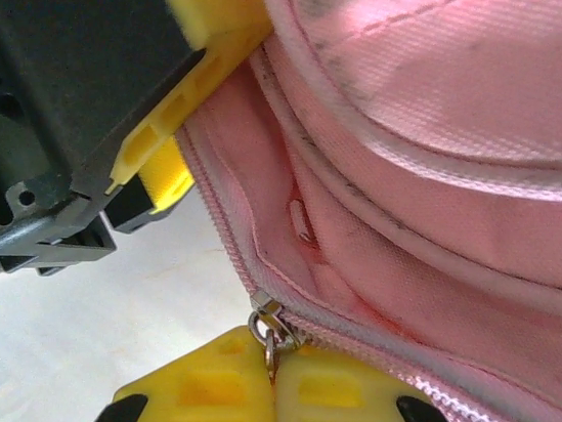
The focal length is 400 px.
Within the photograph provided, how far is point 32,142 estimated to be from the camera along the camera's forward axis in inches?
3.16

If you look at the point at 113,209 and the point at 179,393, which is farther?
the point at 113,209

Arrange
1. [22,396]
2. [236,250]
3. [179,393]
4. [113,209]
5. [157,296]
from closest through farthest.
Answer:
[179,393] → [236,250] → [113,209] → [157,296] → [22,396]

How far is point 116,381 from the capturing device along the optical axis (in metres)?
0.224

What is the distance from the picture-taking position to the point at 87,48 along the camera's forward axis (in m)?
0.075

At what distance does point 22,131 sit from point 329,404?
81mm

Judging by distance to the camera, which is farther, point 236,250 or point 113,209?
point 113,209

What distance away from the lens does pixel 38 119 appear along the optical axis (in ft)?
0.248

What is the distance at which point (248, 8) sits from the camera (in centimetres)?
8.6

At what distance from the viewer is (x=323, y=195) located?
0.363 ft

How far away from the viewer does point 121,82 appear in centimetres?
7.5

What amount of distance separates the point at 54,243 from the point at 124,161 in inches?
1.07

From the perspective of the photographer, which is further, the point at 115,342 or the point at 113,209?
the point at 115,342

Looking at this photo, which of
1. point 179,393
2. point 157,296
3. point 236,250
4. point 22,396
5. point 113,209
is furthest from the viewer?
point 22,396

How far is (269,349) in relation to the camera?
79mm

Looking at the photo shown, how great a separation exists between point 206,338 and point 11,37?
152 mm

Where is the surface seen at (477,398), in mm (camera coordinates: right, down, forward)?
(40, 39, 84)

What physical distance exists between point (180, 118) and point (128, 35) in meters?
0.021

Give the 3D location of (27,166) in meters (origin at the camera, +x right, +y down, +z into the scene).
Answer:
(-0.052, -0.009, 0.080)

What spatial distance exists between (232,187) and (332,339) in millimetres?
43

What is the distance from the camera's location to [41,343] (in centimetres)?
25.5

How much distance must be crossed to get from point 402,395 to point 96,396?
0.747ft

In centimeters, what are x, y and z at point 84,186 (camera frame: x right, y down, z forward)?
(-3.8, -0.5, 7.6)
